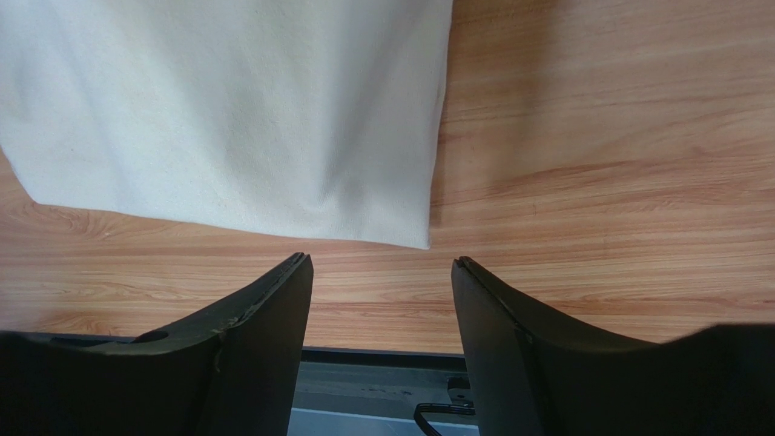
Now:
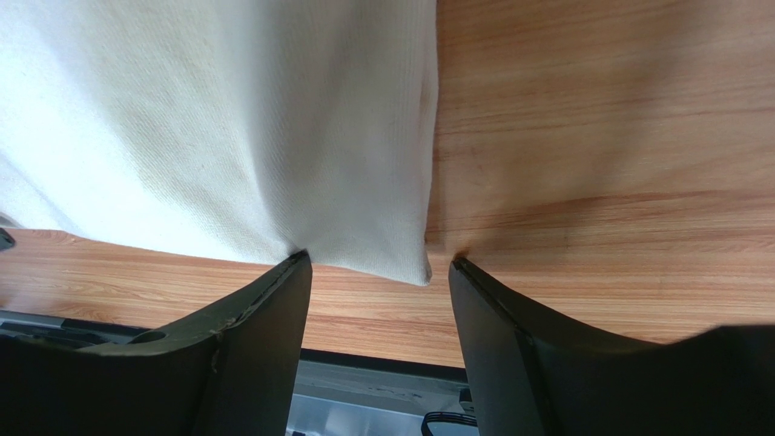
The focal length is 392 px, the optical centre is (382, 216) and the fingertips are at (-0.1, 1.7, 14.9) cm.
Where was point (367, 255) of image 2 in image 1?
[383, 226]
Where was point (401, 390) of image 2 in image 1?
[392, 389]
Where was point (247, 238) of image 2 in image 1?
[288, 209]
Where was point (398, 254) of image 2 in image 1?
[408, 225]
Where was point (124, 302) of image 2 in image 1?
[132, 306]
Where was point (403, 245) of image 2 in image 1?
[412, 217]
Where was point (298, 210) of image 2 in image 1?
[337, 179]
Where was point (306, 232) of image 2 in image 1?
[340, 200]
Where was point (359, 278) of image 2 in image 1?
[368, 257]
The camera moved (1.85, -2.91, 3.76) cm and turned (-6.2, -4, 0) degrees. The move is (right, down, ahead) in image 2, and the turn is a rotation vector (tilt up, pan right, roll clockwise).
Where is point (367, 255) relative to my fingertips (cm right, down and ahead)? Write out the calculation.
Match in image 1: (383, 226)
Lens distortion: small
Corrected for the turn = (383, 226) rotated by (6.2, 4, 0) degrees = (410, 183)
Shift in y = 183 - 255 = -72 px
Pixels from centre = 183 - 216 = -33 px
Depth = (focal length × move down - pixels from centre × move ahead) / shift = (392 × (-2.91) - (-33) × 3.76) / (-72) = (-1140.72 - (-124.08)) / (-72) = -1016.64 / (-72) = 14.1 cm
Right of the camera = (x - centre x) × depth / focal length = (367 - 382) × 14.1 / 392 = -0.5 cm
Down from the camera = (y - centre y) × depth / focal length = (255 - 216) × 14.1 / 392 = 1.4 cm
From the fingertips = (right, down, depth) - fingertips = (-0.5, 1.4, 14.1) - (-0.1, 1.7, 14.9) = (-0.4, -0.3, -0.8) cm
Would closing now pinch that exact spot? yes
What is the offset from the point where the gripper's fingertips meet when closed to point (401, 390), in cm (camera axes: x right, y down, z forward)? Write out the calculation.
Match in image 1: (392, 389)
Lens distortion: small
Corrected for the turn = (392, 389) rotated by (6.2, 4, 0) degrees = (419, 341)
Shift in y = 341 - 390 = -49 px
Pixels from centre = 341 - 216 = 125 px
Depth = (focal length × move down - pixels from centre × move ahead) / shift = (392 × (-2.91) - 125 × 3.76) / (-49) = (-1140.72 - 470) / (-49) = -1610.72 / (-49) = 32.9 cm
Right of the camera = (x - centre x) × depth / focal length = (401 - 382) × 32.9 / 392 = 1.6 cm
Down from the camera = (y - centre y) × depth / focal length = (390 - 216) × 32.9 / 392 = 14.6 cm
From the fingertips = (right, down, depth) - fingertips = (1.6, 14.6, 32.9) - (-0.1, 1.7, 14.9) = (1.7, 12.9, 18.0) cm
Would closing now pinch that exact spot? no
